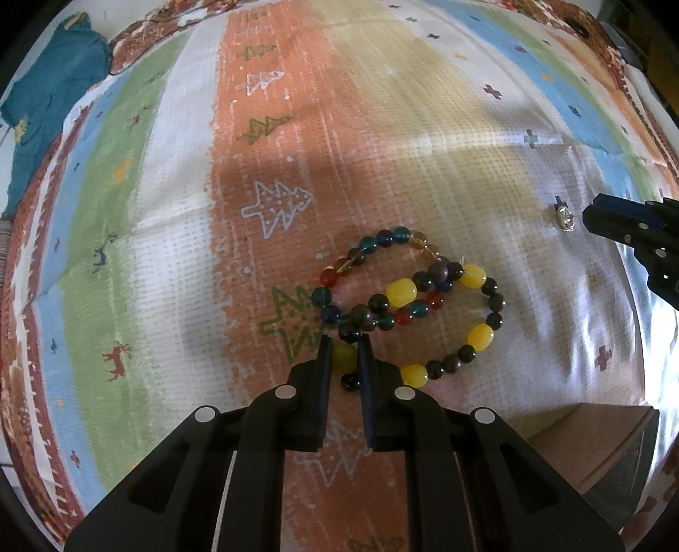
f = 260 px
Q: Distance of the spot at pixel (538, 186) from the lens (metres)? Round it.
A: 0.14
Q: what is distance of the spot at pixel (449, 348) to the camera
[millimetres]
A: 123
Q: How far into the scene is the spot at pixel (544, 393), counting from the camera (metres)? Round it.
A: 0.11
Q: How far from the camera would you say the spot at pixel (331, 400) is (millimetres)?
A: 116
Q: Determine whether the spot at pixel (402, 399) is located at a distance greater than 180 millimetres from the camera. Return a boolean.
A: False
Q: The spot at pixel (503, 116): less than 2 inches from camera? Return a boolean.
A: False
